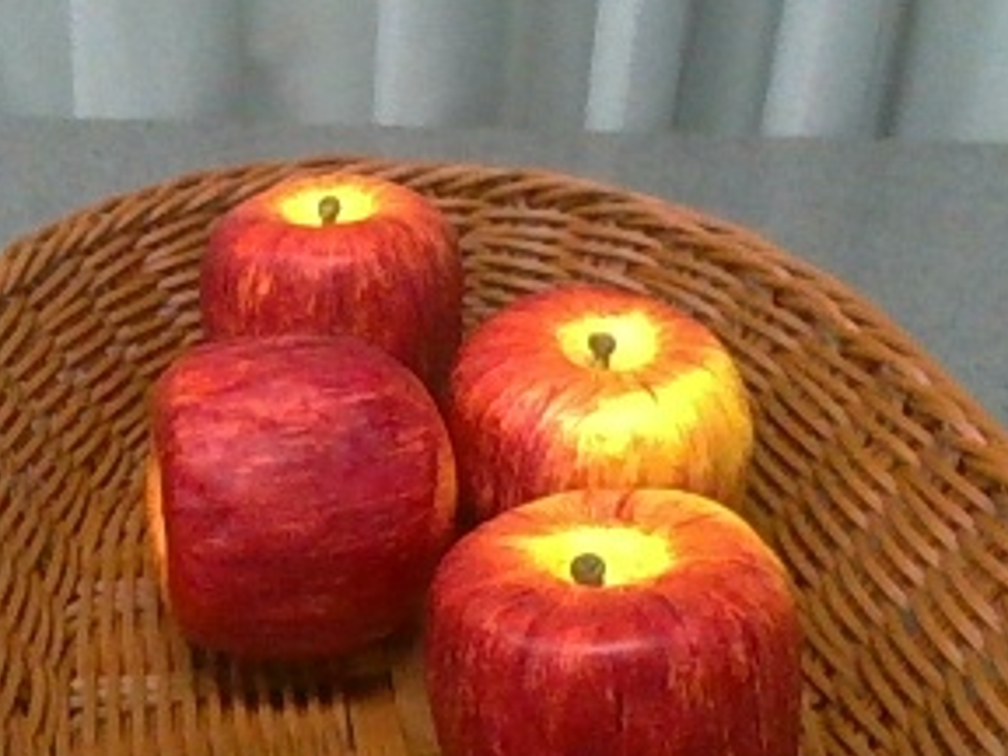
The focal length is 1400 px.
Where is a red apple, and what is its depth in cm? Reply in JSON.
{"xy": [348, 250], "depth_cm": 34.0}
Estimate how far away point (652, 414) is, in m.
0.288
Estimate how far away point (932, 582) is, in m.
0.286
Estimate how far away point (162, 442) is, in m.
0.286
